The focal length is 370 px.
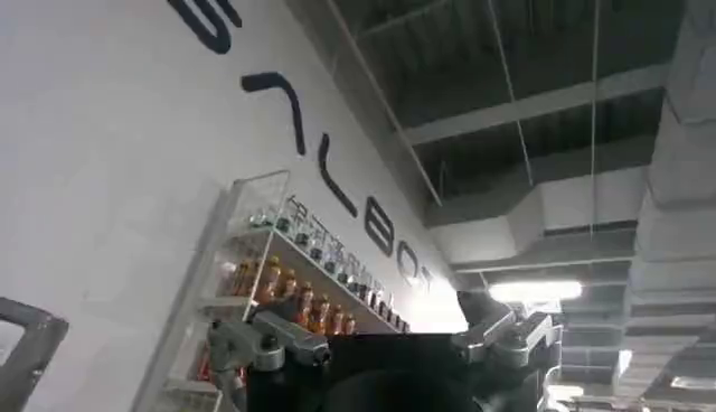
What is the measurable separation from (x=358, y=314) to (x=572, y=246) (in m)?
2.11

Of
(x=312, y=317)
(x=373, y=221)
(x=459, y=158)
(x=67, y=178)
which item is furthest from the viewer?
(x=459, y=158)

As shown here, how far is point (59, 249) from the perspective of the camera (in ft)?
2.45

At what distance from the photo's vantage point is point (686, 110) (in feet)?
4.98

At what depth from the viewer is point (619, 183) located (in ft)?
7.49

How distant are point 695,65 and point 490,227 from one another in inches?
56.13

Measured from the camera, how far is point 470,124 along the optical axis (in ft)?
7.73

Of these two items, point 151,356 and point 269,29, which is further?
point 269,29

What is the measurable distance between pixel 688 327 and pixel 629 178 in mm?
1442

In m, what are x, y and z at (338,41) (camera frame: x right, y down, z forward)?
(-0.137, -0.975, 2.108)

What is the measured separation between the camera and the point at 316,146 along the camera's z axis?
1684mm

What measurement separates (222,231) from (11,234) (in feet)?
1.54

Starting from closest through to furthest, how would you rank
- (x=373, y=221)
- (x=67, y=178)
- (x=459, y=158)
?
(x=67, y=178) < (x=373, y=221) < (x=459, y=158)

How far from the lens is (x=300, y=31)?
69.59 inches

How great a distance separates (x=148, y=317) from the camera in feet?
2.85

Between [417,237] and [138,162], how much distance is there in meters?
1.97

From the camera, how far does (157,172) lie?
0.97m

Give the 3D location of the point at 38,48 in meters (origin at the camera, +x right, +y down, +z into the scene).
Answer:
(-0.691, -0.350, 0.785)

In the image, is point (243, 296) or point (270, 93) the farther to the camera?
point (270, 93)

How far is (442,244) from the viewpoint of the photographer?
295.4 cm

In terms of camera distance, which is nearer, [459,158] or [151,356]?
[151,356]

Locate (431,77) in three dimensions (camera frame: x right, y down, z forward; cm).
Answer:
(48.3, -94.7, 259.2)

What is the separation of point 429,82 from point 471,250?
1.30 metres
